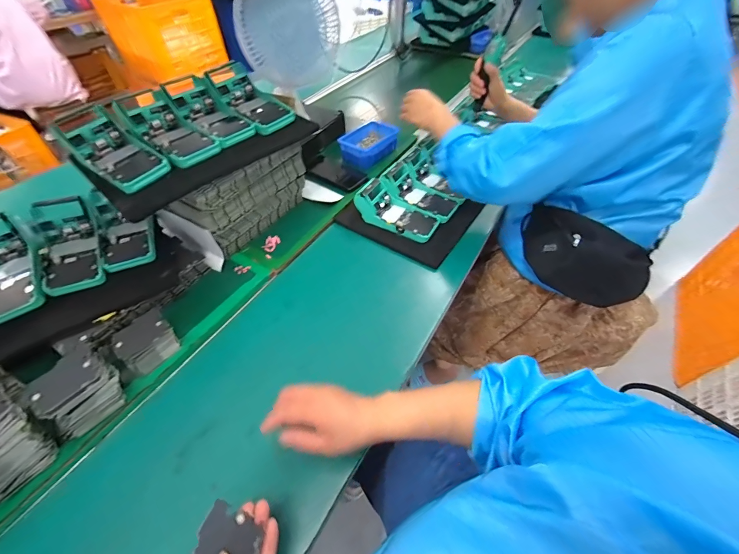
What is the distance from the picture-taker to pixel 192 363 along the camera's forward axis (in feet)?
1.547

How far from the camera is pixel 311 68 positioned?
1.078m

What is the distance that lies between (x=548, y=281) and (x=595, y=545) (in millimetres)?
543

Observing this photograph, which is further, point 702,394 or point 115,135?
point 702,394

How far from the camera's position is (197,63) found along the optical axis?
6.324 feet

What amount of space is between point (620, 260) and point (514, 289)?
0.224 metres

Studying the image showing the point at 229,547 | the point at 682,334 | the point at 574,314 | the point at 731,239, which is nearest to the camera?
the point at 229,547

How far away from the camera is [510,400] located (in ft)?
1.207

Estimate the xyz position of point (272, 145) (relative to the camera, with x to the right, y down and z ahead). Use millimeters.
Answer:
(-176, -238, 583)

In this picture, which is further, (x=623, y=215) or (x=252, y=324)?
(x=623, y=215)

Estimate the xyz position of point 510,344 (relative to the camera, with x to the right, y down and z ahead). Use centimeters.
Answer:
(37.4, 18.1, 85.8)

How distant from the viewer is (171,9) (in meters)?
1.747

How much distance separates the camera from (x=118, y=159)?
0.483m

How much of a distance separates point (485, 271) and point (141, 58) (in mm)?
2379

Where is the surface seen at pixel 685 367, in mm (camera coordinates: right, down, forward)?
(1119, 321, 1144)

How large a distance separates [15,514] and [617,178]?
946 millimetres

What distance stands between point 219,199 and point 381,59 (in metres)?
1.156

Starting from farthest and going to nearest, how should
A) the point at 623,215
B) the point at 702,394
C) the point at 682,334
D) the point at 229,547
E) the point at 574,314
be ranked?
the point at 682,334 > the point at 702,394 > the point at 574,314 > the point at 623,215 > the point at 229,547

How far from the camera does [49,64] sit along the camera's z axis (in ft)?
5.532

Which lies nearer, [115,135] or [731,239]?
[115,135]

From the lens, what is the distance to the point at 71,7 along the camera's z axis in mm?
1868

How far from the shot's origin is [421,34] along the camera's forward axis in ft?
4.397

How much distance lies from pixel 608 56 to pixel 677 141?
0.163 meters
